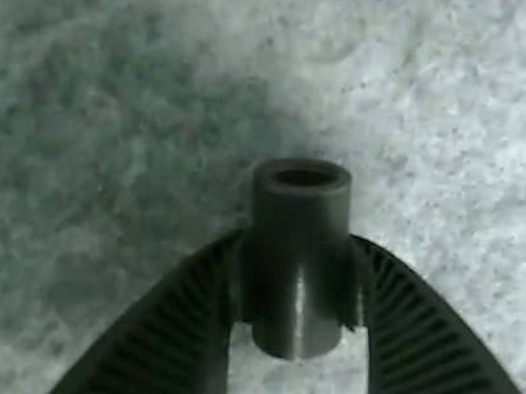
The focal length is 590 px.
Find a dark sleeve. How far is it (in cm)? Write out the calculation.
Location: (302, 215)
Opposite edges: (300, 158), (300, 358)
Size in pixels = 358 - 158 = 200 px
True size ~ 3.7 cm
Depth = focal length * true size / size in pixels = 590 * 3.7 / 200 = 10.9 cm
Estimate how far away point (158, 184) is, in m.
0.12
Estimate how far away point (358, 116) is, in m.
0.13
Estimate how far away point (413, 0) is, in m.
0.14
